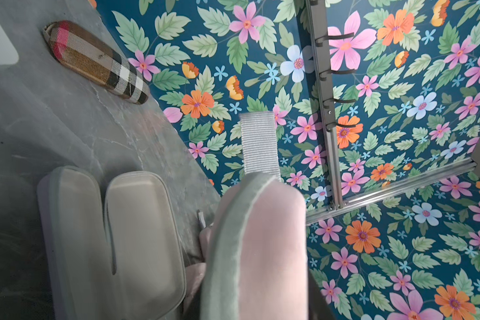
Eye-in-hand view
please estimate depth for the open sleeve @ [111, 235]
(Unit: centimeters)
27.1 cm
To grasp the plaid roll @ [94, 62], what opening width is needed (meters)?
0.052 m
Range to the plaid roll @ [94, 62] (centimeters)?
29.2 cm
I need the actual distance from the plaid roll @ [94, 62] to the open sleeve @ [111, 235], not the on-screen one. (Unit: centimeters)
21.2 cm
